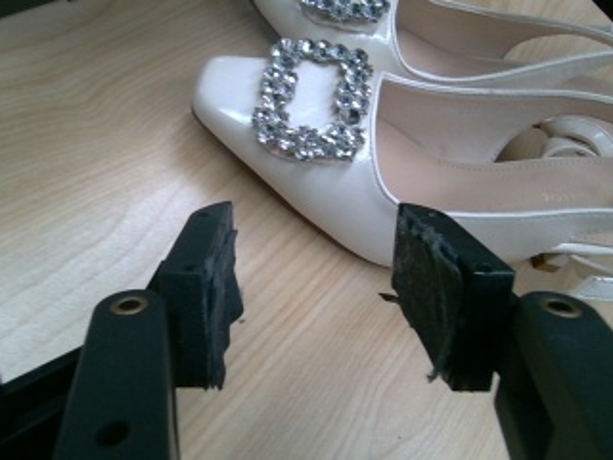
Operator: Is the jewelled buckle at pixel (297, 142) broader than 3 inches? True or false?
Robot: False.
Operator: Which direction, right or left, would a robot push the jewelled buckle to get it to the shoe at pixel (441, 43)?
Robot: Right.
Operator: quick depth q: does the shoe need to go farther from the cam or closer to the cam to get to the jewelled buckle?
Robot: Closer.
Operator: with the jewelled buckle as reference, is the shoe up or down in the image
Robot: Up.
